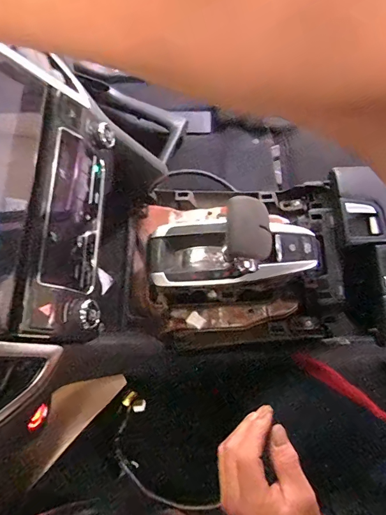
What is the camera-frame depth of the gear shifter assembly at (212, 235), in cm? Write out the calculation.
Edge pixels: (146, 252), (315, 234)
Actual size across the view: about 21.3 cm
Size in pixels = sqrt((315 - 146)^2 + (252 - 234)^2) = 170 px
Focal length: about 360 px
Depth = focal length * actual size / size in pixels = 360 * 21.3 / 170 = 45.1 cm
